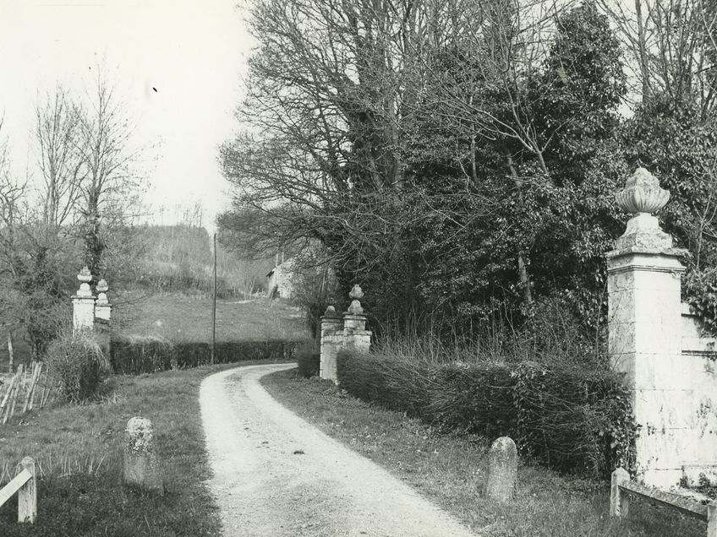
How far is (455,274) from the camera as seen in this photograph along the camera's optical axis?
16.8 metres

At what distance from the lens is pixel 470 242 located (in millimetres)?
16447

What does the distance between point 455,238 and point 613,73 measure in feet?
16.7

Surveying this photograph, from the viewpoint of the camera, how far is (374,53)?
2152cm

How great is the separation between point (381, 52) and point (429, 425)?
41.9 ft

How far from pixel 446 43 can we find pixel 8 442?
569 inches

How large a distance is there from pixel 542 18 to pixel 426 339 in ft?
26.6

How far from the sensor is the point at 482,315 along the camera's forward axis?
54.6 feet

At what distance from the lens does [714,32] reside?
53.3ft

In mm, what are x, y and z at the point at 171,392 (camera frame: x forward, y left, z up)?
(19574, 5320, -3518)

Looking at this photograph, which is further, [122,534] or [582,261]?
[582,261]

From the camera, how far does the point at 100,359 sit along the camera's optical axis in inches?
796

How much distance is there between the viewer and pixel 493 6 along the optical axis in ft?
48.4

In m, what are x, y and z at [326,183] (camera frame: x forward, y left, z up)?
(24.36, 1.12, 3.00)

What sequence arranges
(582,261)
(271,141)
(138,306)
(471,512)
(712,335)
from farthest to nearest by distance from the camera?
1. (138,306)
2. (271,141)
3. (582,261)
4. (712,335)
5. (471,512)

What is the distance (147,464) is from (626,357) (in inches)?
230

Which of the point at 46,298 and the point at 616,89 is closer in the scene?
the point at 616,89

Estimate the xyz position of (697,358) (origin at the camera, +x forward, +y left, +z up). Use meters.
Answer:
(8.81, -4.32, -1.15)

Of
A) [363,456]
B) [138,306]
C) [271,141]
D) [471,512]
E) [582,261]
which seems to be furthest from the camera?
[138,306]

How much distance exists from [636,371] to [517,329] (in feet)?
25.8

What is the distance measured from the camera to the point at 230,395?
65.0 ft

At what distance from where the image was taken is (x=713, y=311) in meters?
8.82

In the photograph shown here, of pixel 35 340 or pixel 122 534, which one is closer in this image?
pixel 122 534
